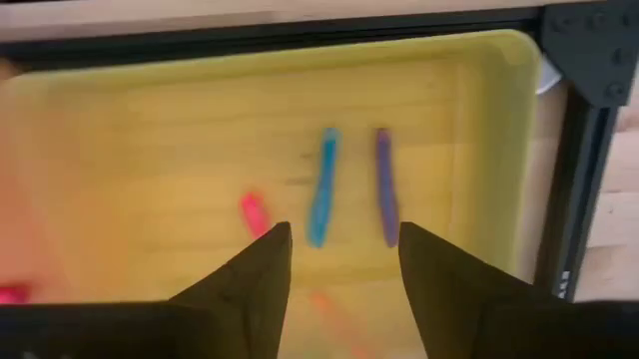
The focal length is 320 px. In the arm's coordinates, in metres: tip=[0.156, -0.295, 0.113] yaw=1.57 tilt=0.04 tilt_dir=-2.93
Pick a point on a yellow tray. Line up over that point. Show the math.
Yellow tray: at (150, 140)
Where the gripper would land: (333, 154)
Error right in the picture ≈ -0.127 m
Error up in the picture ≈ 0.009 m
Picture right, in the arm's axes = (cos(yaw), sin(yaw)) = (cos(1.57), sin(1.57)) = (0.001, 1.000)
Picture up, in the arm's axes = (-sin(yaw), cos(yaw)) = (-1.000, 0.001)
Move = error right × picture right + error up × picture up = -0.127 × (0.001, 1.000) + 0.009 × (-1.000, 0.001) = (-0.009, -0.127) m
New position = tip + move = (0.156, -0.295) + (-0.009, -0.127) = (0.147, -0.422) m
Distance to move = √((-0.009)² + (-0.127)²) = 0.127 m
Lined up before moving (within 0.02 m)? 0.127 ≥ 0.02, so no
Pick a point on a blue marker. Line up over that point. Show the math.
Blue marker: at (322, 200)
Where the gripper would land: (333, 154)
Error right in the picture ≈ -0.007 m
Error up in the picture ≈ -0.035 m
Picture right, in the arm's axes = (cos(yaw), sin(yaw)) = (cos(1.57), sin(1.57)) = (0.001, 1.000)
Picture up, in the arm's axes = (-sin(yaw), cos(yaw)) = (-1.000, 0.001)
Move = error right × picture right + error up × picture up = -0.007 × (0.001, 1.000) + (-0.035) × (-1.000, 0.001) = (0.035, -0.007) m
New position = tip + move = (0.156, -0.295) + (0.035, -0.007) = (0.191, -0.302) m
Distance to move = √(0.035² + (-0.007)²) = 0.036 m
Lined up before moving (within 0.02 m)? 0.036 ≥ 0.02, so no
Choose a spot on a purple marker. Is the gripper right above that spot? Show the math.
Purple marker: at (386, 197)
Where the gripper would land: (333, 154)
Error right in the picture ≈ 0.041 m
Error up in the picture ≈ -0.035 m
Picture right, in the arm's axes = (cos(yaw), sin(yaw)) = (cos(1.57), sin(1.57)) = (0.001, 1.000)
Picture up, in the arm's axes = (-sin(yaw), cos(yaw)) = (-1.000, 0.001)
Move = error right × picture right + error up × picture up = 0.041 × (0.001, 1.000) + (-0.035) × (-1.000, 0.001) = (0.035, 0.041) m
New position = tip + move = (0.156, -0.295) + (0.035, 0.041) = (0.191, -0.254) m
Distance to move = √(0.035² + 0.041²) = 0.054 m
Lined up (within 0.02 m)? 0.054 ≥ 0.02, so no
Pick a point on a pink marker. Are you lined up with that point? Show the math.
Pink marker: at (256, 217)
Where the gripper would land: (333, 154)
Error right in the picture ≈ -0.056 m
Error up in the picture ≈ -0.049 m
Picture right, in the arm's axes = (cos(yaw), sin(yaw)) = (cos(1.57), sin(1.57)) = (0.001, 1.000)
Picture up, in the arm's axes = (-sin(yaw), cos(yaw)) = (-1.000, 0.001)
Move = error right × picture right + error up × picture up = -0.056 × (0.001, 1.000) + (-0.049) × (-1.000, 0.001) = (0.049, -0.056) m
New position = tip + move = (0.156, -0.295) + (0.049, -0.056) = (0.205, -0.351) m
Distance to move = √(0.049² + (-0.056)²) = 0.074 m
Lined up (within 0.02 m)? 0.074 ≥ 0.02, so no
